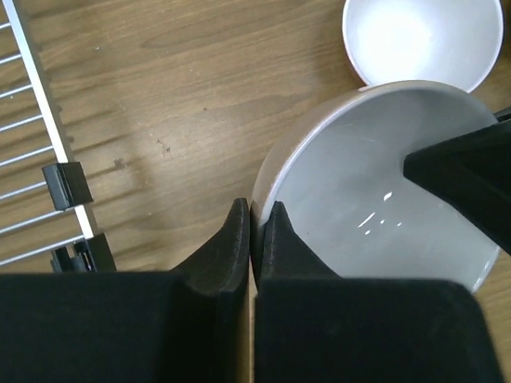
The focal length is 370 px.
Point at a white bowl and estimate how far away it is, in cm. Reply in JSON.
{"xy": [422, 11], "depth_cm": 30.6}
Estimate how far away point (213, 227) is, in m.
0.322
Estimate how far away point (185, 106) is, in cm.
31.6
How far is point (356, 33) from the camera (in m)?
0.284
